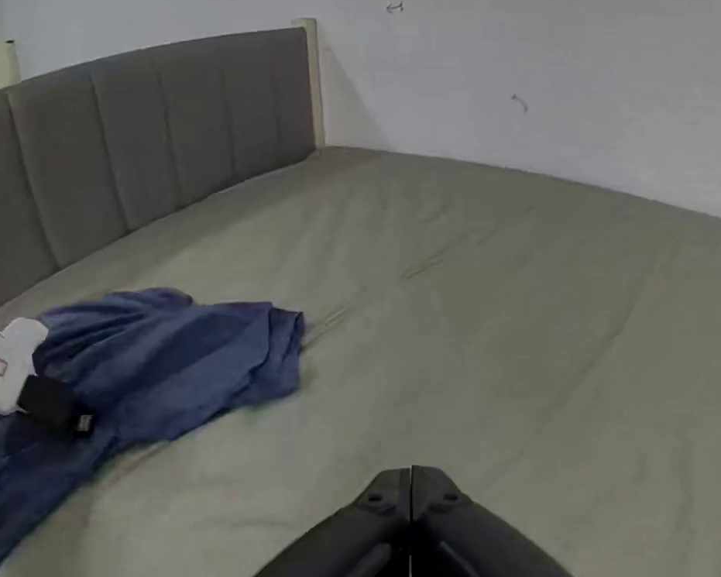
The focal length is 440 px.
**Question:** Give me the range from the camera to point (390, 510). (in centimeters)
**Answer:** 8.7 centimeters.

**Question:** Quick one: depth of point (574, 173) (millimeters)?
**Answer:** 912 millimeters.

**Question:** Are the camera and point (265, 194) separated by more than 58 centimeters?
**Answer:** Yes.

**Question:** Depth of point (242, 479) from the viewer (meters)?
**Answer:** 0.341 meters.

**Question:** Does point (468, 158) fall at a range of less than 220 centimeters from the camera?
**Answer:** Yes.

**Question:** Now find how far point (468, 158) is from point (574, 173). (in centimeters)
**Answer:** 26.8 centimeters.

